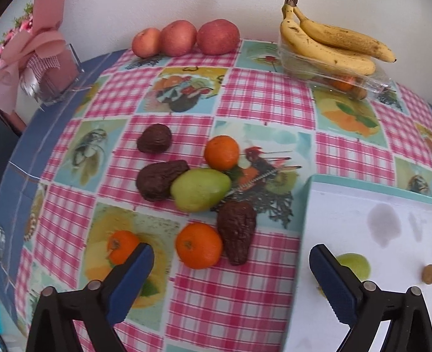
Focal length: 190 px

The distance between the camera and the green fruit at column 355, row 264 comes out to 11 centimetres.
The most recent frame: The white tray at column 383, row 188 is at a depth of 14 centimetres.
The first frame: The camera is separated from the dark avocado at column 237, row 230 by 14 centimetres.
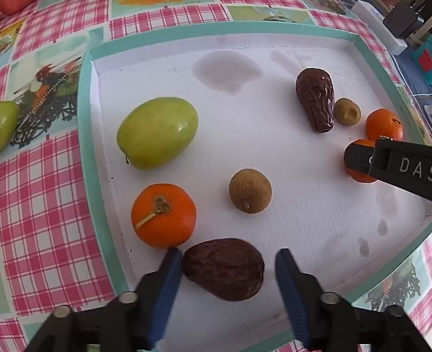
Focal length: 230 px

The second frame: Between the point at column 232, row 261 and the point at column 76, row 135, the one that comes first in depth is the point at column 232, row 261.
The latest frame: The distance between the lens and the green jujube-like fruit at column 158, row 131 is 11 centimetres.
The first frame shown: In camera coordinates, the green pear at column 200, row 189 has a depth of 15 centimetres.
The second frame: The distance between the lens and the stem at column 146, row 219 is 11 centimetres.
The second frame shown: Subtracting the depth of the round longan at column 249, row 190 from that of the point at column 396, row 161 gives -6 centimetres.
